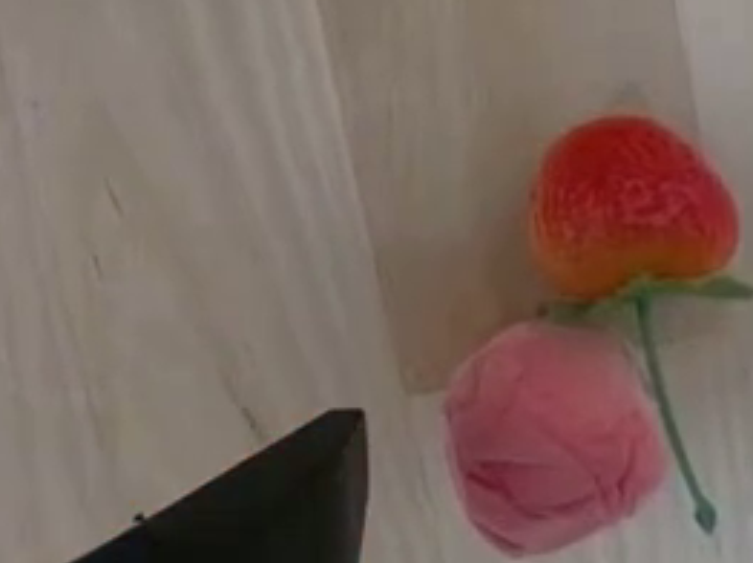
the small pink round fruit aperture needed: 3 cm
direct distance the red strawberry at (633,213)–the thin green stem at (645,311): 2 cm
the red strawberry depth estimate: 11 cm
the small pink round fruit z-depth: 12 cm
